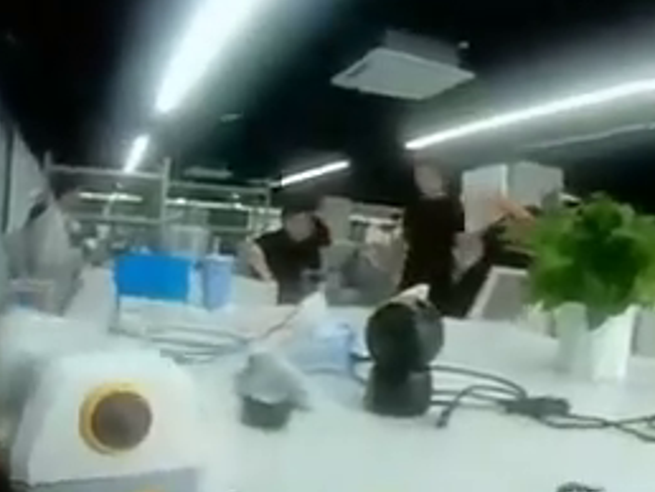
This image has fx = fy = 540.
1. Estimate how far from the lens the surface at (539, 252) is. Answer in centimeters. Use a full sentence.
Along the camera's viewing axis, the surface at (539, 252) is 85.8 cm out.
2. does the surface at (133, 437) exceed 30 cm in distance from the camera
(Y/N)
N
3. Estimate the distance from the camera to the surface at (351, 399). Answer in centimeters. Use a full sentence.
The z-distance from the camera to the surface at (351, 399) is 68.2 cm.
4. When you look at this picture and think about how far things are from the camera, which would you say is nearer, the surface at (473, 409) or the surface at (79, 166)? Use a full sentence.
Depth-wise, of the surface at (473, 409) and the surface at (79, 166), the nearer is the surface at (473, 409).
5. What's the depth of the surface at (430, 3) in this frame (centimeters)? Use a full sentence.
The surface at (430, 3) has a depth from the camera of 321.5 cm.
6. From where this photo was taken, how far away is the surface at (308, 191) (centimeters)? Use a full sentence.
As far as I can tell, the surface at (308, 191) is 530.4 cm from the camera.
